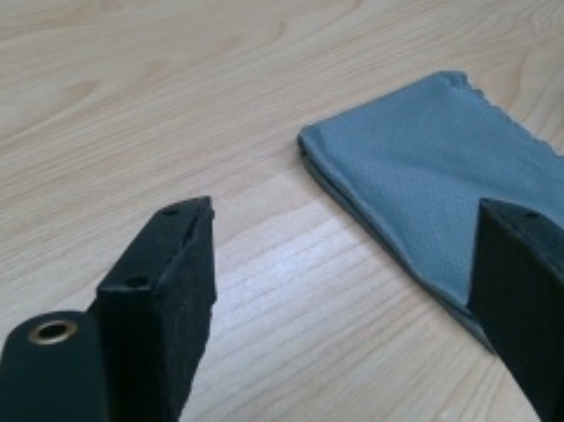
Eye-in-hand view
Camera-to-folded grey cloth @ (466, 175) range? Give it in centimeters. Answer: It's 24.2 centimeters away.
At what distance from the camera does pixel (69, 71) appear? Give it in centimeters. Answer: Roughly 25.0 centimeters from the viewpoint.
Give me the depth of pixel (296, 404). Give it in centimeters. Answer: Maybe 16.5 centimeters.
Pixel (95, 161) — depth? Give it in centimeters. Answer: Roughly 21.7 centimeters from the viewpoint.
What's the z-distance of pixel (326, 8) from the camera? Give it in centimeters. Answer: Around 32.1 centimeters.
